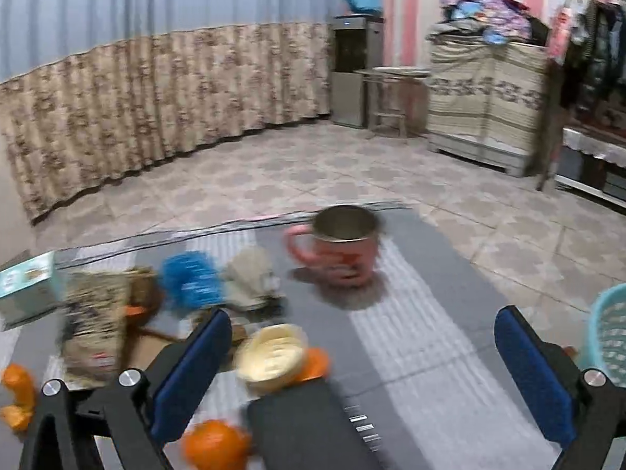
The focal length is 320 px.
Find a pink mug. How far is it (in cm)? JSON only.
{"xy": [342, 254], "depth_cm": 30.8}
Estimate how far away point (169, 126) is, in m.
1.980
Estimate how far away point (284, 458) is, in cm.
16.8
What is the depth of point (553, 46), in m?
1.395
